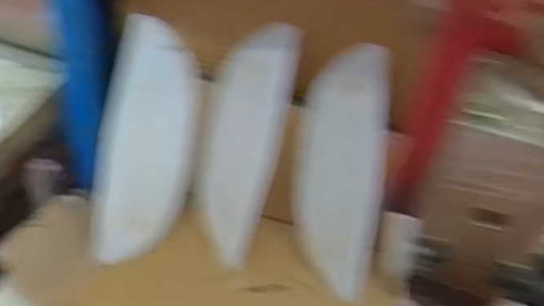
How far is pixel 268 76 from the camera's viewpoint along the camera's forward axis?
548 millimetres

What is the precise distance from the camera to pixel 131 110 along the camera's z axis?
1.848 ft

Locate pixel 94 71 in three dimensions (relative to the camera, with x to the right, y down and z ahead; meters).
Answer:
(-0.158, -0.072, 0.565)

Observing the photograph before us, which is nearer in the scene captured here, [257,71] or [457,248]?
[457,248]

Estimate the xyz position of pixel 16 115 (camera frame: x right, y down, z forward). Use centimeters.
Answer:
(-25.8, -3.8, 63.7)

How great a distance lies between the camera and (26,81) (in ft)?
2.301

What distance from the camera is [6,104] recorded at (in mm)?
647

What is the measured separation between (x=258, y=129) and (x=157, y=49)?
0.114 meters

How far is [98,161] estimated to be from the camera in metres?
0.567

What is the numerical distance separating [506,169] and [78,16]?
1.474 feet

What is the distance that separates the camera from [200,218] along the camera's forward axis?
578mm

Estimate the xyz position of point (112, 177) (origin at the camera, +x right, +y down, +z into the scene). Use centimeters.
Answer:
(-14.1, 2.2, 56.6)

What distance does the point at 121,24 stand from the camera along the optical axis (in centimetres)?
55.8

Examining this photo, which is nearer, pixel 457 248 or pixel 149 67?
pixel 457 248

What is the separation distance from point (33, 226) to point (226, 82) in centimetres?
22.1

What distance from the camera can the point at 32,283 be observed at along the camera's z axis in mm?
552

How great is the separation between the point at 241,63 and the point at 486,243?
0.393m

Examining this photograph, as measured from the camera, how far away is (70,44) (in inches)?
21.66

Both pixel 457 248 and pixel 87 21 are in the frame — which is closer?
pixel 457 248

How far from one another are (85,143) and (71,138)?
1.3 centimetres

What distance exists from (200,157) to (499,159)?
0.430 m
